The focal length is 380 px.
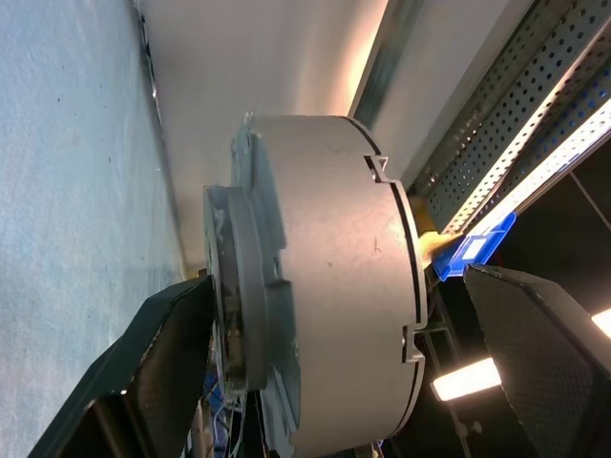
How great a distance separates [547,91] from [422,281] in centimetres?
64.5

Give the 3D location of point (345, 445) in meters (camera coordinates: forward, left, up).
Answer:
(0.088, -0.009, -0.050)

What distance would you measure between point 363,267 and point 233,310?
31 millimetres

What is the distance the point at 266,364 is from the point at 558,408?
0.059 m

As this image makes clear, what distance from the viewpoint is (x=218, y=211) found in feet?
0.315

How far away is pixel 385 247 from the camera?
0.079 metres

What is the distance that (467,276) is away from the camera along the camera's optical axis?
10.2cm

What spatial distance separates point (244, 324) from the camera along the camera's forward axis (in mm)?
83

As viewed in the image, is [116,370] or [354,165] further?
[354,165]

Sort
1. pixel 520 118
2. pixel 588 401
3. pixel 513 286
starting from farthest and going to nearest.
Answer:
1. pixel 520 118
2. pixel 513 286
3. pixel 588 401

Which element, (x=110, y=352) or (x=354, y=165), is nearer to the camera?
(x=110, y=352)

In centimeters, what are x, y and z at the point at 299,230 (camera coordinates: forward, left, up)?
(7.8, 0.1, 0.0)

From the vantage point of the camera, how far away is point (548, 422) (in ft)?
0.233

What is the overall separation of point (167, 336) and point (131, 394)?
13 millimetres

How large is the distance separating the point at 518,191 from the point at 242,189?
30.90 inches

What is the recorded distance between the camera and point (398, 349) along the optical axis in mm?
79

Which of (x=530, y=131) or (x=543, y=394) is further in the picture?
(x=530, y=131)

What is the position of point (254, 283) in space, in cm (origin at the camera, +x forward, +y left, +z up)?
(8.4, 1.1, -1.2)

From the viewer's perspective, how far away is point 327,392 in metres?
0.080

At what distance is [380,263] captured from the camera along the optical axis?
7.7 centimetres

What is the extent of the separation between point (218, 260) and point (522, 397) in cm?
7.5

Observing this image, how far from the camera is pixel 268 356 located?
87mm

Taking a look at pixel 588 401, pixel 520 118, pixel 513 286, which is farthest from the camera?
pixel 520 118
